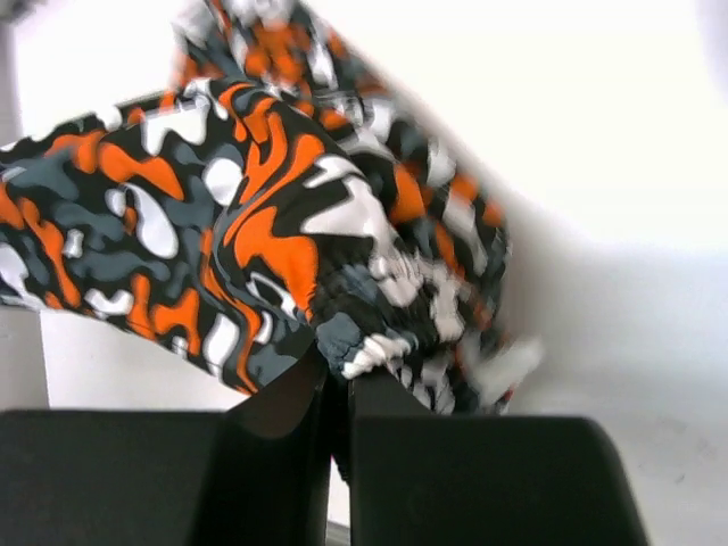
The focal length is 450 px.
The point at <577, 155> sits 11.8 inches from the camera.
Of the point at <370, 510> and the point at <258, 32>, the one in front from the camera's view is the point at <370, 510>.
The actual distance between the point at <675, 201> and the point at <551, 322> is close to 4.3 inches.
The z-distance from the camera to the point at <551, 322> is 12.5 inches.
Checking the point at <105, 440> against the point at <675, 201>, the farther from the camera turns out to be the point at <675, 201>.
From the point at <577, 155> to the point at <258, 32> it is 11.2 inches.
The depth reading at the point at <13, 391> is 29.7 inches.
